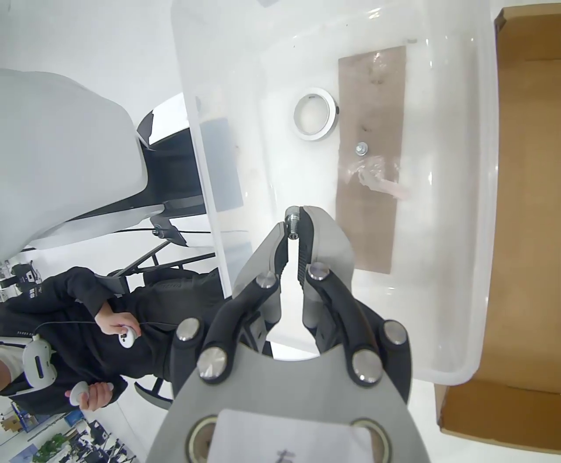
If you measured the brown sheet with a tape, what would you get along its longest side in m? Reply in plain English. Maybe 0.217m.
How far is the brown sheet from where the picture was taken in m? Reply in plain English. Close to 0.225m.
